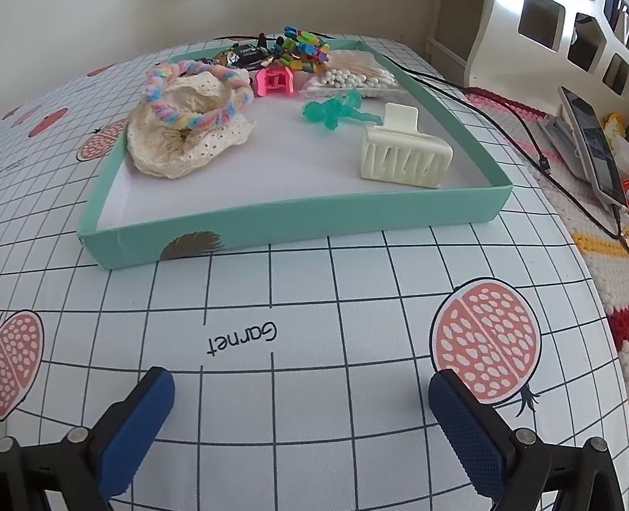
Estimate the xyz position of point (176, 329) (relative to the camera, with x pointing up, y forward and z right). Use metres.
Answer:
(-0.031, 0.120, -0.060)

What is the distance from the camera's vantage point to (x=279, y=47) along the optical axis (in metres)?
0.225

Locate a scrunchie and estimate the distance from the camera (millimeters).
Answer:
(194, 95), 173 millimeters

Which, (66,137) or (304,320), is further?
(66,137)

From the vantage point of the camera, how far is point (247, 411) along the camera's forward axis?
0.334 feet

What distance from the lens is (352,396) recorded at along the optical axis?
0.351 ft

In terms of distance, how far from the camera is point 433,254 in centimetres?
15.0

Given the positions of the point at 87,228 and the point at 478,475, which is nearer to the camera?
the point at 478,475

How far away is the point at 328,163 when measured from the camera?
7.34 inches

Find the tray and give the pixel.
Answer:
(293, 222)

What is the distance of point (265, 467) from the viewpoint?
89 mm

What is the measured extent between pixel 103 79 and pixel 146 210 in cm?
42.0

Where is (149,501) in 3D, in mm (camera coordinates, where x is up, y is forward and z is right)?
(-92, 75, -62)

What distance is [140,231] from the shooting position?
0.386 feet

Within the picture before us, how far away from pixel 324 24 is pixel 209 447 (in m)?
0.660

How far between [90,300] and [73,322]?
0.050 feet

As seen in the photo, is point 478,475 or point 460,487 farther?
point 460,487

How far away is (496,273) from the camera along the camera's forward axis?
0.145 meters

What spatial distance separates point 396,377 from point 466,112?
0.930ft
